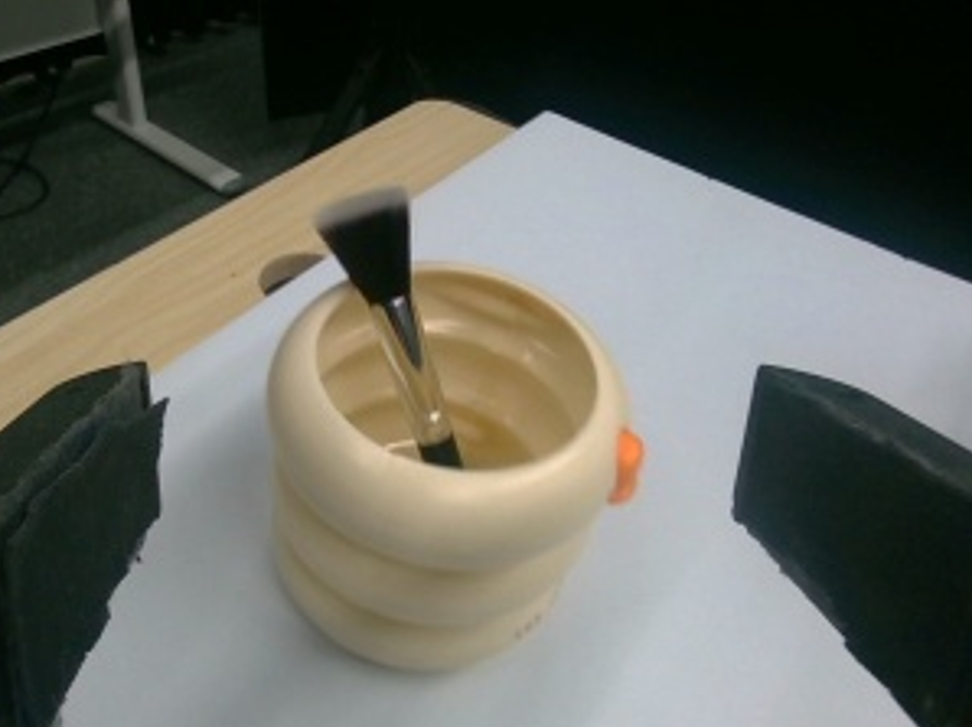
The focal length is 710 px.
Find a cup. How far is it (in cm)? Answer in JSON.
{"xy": [425, 552], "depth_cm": 17.5}
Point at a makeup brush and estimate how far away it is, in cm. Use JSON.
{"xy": [363, 223], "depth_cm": 19.4}
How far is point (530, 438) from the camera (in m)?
0.254
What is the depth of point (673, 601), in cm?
25.9
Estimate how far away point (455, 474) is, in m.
0.169
